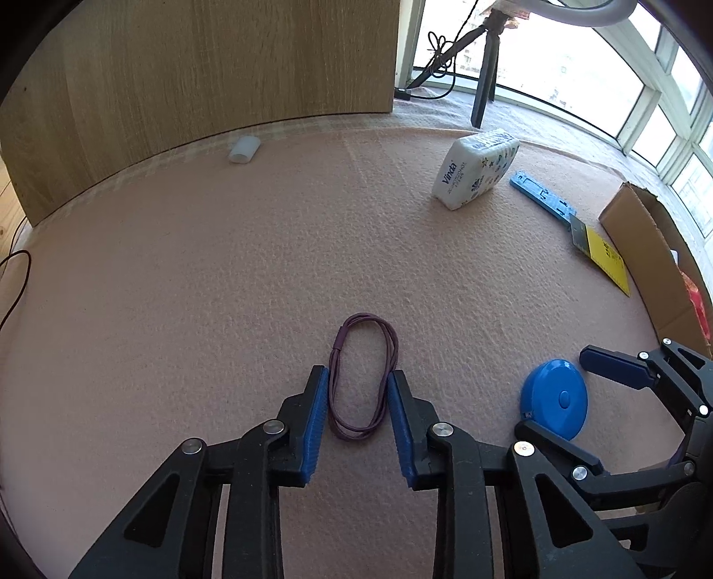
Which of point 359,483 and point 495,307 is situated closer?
point 359,483

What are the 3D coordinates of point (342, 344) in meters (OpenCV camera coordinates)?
(-0.008, 0.020, 0.134)

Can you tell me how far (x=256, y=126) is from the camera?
234 millimetres

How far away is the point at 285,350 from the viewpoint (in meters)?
0.131

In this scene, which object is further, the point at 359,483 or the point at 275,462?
the point at 359,483

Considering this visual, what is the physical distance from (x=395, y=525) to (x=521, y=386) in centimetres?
9.9

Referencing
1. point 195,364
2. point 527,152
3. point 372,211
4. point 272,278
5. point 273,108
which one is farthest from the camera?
point 527,152

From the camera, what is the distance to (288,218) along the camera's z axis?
0.559ft

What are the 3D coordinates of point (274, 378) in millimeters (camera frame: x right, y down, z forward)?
(-40, 36, 124)

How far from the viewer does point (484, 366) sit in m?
0.134

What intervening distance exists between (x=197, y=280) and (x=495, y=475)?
0.567 feet

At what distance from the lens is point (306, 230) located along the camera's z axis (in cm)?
16.6

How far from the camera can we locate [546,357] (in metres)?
0.138

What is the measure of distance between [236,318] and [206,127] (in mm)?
233

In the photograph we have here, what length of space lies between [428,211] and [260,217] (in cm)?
11.7

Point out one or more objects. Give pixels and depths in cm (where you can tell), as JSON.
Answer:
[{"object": "thin purple hair tie", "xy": [363, 377]}, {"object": "pink desk", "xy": [179, 266], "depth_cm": 14.8}]

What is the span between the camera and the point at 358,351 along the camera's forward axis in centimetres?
13.3

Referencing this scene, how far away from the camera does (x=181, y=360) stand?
122 millimetres
